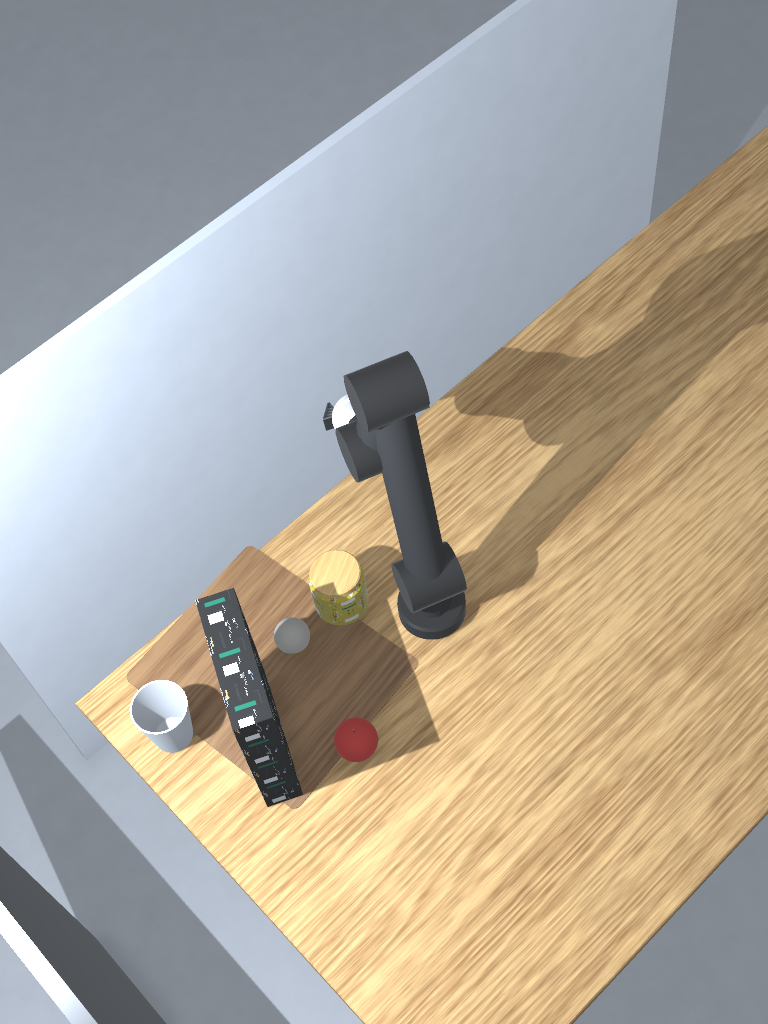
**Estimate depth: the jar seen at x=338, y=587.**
About 2.08 m

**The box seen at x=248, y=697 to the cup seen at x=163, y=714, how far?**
About 0.35 m

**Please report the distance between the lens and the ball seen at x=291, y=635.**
About 2.10 m

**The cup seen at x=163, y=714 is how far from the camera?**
About 2.09 m

